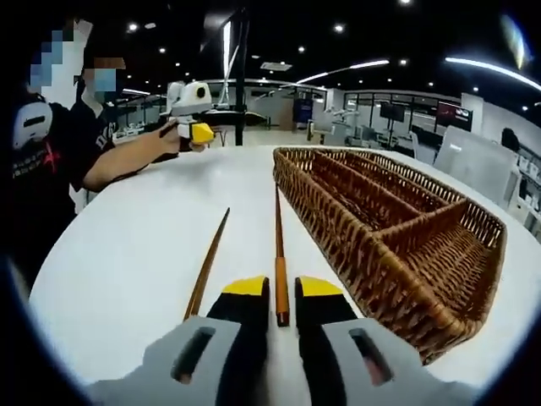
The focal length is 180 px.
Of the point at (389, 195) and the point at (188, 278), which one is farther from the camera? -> point at (389, 195)
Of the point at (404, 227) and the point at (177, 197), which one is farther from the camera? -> point at (177, 197)
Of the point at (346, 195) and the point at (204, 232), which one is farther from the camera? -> point at (346, 195)
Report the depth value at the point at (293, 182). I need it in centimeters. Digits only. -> 22.3
